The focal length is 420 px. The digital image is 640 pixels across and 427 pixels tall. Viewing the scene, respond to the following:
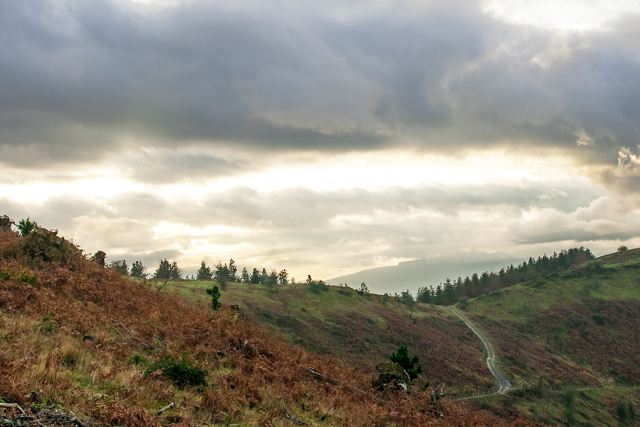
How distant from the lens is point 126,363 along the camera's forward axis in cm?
1044

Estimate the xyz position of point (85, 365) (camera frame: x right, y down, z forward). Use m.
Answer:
(-5.06, 3.28, 9.12)

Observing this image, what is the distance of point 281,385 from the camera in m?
12.8

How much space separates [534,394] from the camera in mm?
67931

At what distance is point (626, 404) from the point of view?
229 feet

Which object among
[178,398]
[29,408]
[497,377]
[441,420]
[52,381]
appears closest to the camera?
[29,408]

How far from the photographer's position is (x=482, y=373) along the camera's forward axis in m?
72.6

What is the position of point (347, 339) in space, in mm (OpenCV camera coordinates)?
(4610, 21217, 70869)

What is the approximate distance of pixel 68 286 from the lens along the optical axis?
606 inches

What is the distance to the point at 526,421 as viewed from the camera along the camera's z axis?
54.5ft

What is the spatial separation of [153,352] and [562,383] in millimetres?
85933

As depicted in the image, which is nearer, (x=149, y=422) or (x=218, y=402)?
(x=149, y=422)

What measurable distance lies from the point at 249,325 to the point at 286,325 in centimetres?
5120

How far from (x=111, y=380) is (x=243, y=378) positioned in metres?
4.11

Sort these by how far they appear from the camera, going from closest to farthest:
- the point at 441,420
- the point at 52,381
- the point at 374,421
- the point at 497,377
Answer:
the point at 52,381 → the point at 374,421 → the point at 441,420 → the point at 497,377

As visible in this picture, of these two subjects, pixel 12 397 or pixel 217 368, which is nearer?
pixel 12 397

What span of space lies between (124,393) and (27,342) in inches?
105

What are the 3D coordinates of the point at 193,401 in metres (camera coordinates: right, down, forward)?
(-2.86, 4.25, 9.52)

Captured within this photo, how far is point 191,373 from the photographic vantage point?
1076 cm

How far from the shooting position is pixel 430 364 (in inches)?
2731

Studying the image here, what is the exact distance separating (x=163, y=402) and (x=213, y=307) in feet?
33.6

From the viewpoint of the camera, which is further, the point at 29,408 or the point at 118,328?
the point at 118,328

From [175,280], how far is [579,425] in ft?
220
